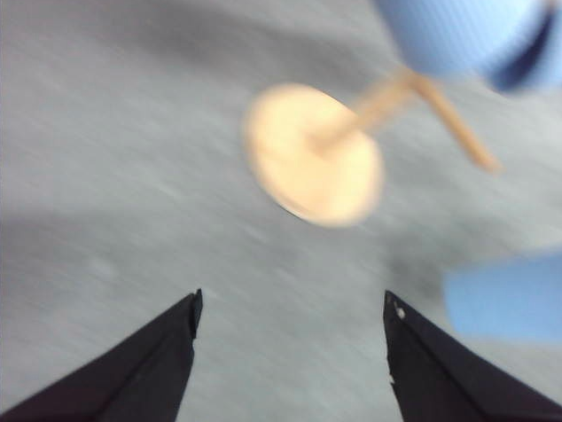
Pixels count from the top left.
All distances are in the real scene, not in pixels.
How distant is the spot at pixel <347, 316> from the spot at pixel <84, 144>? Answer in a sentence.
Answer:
It comes to 265 mm.
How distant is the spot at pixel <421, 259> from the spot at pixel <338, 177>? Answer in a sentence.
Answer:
It comes to 137 mm.
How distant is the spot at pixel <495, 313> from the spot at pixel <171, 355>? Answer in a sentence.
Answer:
It comes to 287 mm.
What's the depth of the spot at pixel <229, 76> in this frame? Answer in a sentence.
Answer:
The spot at pixel <229, 76> sits about 403 mm away.
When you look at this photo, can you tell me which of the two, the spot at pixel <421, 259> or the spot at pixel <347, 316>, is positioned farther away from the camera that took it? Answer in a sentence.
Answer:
It would be the spot at pixel <421, 259>.
